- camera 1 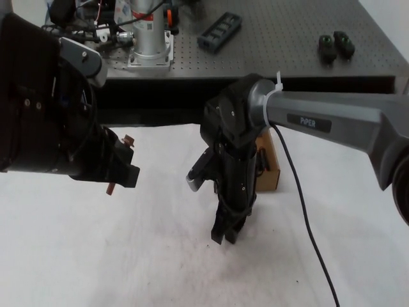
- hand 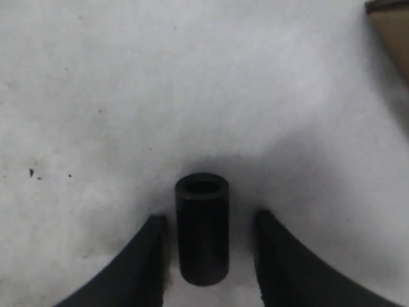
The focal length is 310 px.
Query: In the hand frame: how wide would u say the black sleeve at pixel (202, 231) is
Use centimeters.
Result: 1.7 cm
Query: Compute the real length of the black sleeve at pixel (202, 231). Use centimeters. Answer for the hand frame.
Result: 3.8 cm
